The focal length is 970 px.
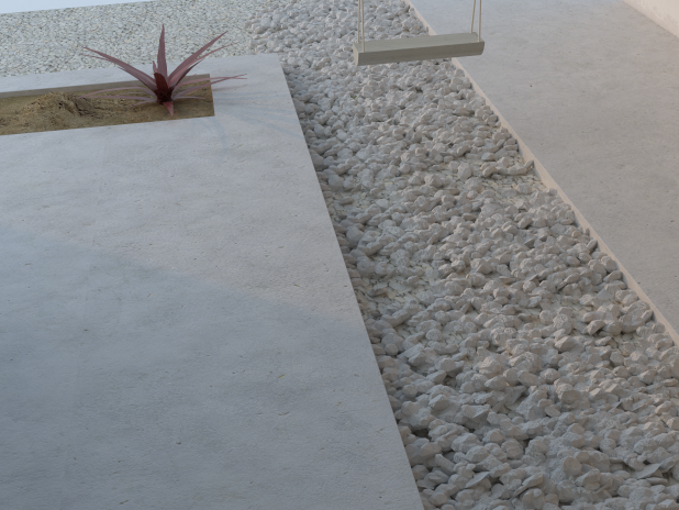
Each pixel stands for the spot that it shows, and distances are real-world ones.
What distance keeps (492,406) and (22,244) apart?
5.29ft

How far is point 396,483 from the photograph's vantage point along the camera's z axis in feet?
6.80

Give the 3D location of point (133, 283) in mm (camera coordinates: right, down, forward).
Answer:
(-613, 82, 2875)

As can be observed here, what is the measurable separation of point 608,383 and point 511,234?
86cm

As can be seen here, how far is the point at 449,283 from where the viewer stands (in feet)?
9.75

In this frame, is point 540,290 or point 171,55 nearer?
point 540,290

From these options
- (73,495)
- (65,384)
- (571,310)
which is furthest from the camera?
(571,310)

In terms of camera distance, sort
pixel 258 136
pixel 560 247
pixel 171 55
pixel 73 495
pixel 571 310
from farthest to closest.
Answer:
pixel 171 55
pixel 258 136
pixel 560 247
pixel 571 310
pixel 73 495

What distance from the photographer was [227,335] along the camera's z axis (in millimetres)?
2609

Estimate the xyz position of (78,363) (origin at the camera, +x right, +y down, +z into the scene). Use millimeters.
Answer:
(-687, 281, 2505)

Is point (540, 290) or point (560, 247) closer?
point (540, 290)

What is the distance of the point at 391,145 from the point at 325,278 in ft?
3.99

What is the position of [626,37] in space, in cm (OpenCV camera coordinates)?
(137, -103, 497)

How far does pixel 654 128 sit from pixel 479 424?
201cm

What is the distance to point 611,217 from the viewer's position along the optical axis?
3.30 meters

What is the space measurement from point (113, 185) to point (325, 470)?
5.75 ft

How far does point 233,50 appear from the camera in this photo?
206 inches

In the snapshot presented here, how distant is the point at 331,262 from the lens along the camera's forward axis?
116 inches

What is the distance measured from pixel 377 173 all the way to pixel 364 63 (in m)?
0.41

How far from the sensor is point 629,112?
4.11 meters

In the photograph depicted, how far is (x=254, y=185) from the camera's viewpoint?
11.4 feet

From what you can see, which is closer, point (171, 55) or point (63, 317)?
point (63, 317)

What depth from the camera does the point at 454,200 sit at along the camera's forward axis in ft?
11.4
